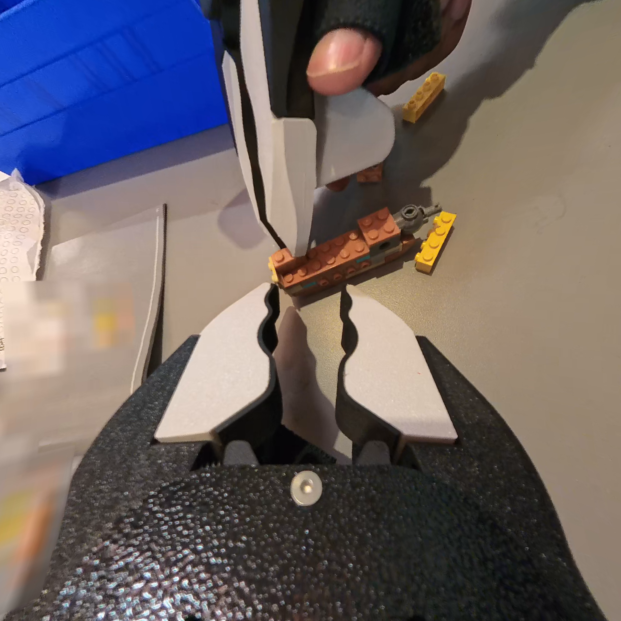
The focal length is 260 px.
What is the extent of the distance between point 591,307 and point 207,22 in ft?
0.87

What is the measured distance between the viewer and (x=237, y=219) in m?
0.20

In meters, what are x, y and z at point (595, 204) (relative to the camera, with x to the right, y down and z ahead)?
(0.144, -0.053, 0.132)

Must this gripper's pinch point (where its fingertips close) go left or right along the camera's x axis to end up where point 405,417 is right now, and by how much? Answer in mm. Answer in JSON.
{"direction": "right", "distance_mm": 25}

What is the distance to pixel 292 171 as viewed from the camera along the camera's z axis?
0.324 feet

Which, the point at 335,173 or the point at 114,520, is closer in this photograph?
the point at 114,520

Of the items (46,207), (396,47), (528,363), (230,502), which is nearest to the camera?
(230,502)

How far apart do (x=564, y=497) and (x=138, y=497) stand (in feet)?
0.49

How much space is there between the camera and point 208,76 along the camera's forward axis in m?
0.19

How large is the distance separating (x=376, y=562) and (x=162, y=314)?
0.635 ft

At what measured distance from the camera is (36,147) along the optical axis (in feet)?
0.79

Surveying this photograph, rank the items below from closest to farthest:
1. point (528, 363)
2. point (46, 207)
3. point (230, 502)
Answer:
point (230, 502), point (528, 363), point (46, 207)

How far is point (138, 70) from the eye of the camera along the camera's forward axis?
184 mm

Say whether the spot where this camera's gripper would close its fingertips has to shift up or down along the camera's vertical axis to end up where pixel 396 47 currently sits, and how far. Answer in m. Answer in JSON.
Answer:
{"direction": "up", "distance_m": 0.085}

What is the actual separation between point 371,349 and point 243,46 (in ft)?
0.39

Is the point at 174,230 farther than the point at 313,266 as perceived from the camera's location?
Yes

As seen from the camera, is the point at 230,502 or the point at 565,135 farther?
the point at 565,135

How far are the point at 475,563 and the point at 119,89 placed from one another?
0.31m

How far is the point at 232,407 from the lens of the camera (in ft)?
0.22

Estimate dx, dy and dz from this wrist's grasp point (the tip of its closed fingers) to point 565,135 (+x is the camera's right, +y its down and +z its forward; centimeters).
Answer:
(14.3, -8.6, 0.3)

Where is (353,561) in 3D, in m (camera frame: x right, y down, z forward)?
(0.007, 0.039, 0.041)

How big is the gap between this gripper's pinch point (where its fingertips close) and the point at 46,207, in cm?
31.9

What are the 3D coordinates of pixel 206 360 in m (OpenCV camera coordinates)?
(-0.032, 0.016, 0.081)

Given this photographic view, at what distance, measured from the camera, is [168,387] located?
0.07 meters

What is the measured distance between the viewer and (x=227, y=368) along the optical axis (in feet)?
0.26

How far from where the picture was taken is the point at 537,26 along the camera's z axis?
0.17 metres

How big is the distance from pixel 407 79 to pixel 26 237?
0.34m
